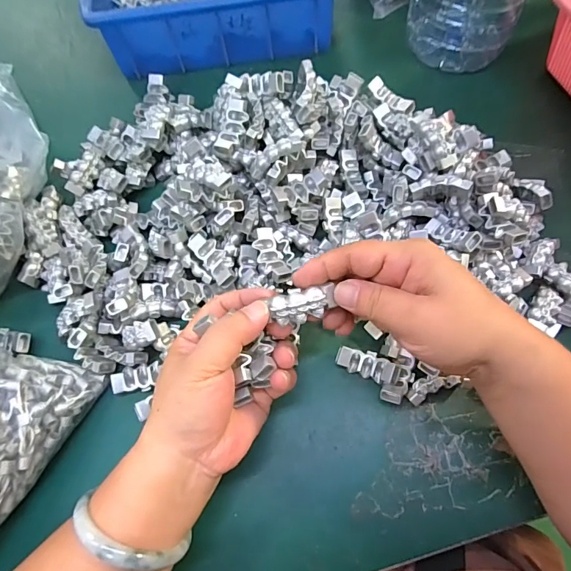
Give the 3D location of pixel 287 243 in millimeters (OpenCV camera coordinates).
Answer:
(2, -34, 342)

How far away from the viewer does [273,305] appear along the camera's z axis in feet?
0.807

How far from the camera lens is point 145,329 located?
11.79 inches

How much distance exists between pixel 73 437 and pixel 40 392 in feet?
0.148

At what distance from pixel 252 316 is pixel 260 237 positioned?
11.1 cm

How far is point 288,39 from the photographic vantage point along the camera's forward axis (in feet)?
1.428

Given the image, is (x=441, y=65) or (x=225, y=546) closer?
(x=225, y=546)

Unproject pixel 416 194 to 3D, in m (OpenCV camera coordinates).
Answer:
(0.106, -0.073, 0.332)

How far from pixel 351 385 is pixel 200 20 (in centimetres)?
36.4

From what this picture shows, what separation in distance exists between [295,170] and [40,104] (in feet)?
0.964

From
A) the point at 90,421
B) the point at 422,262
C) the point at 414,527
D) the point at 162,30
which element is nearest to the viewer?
the point at 422,262

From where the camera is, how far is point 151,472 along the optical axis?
0.224m

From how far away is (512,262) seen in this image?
0.324 meters

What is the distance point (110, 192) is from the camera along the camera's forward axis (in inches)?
14.59

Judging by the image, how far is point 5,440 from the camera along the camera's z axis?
269mm

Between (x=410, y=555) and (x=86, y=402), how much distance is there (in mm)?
250

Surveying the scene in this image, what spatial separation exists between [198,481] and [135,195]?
264 millimetres

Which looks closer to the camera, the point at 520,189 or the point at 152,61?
the point at 520,189

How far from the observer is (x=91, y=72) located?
47.8 cm

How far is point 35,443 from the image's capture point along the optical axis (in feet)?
0.909

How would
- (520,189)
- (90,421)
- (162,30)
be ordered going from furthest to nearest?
(162,30), (520,189), (90,421)

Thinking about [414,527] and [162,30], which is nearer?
[414,527]

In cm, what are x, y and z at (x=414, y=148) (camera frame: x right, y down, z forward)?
(10.7, -11.3, 34.2)
